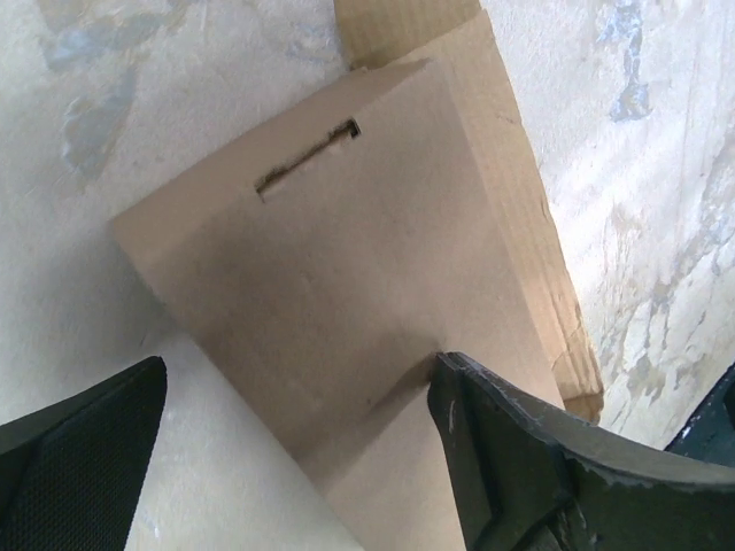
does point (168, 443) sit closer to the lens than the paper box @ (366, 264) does no
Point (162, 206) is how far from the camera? approximately 0.125 m
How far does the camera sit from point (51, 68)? approximately 0.124 m
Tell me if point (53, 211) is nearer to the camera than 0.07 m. no
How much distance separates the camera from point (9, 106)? approximately 0.121 m
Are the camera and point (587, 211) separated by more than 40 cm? no
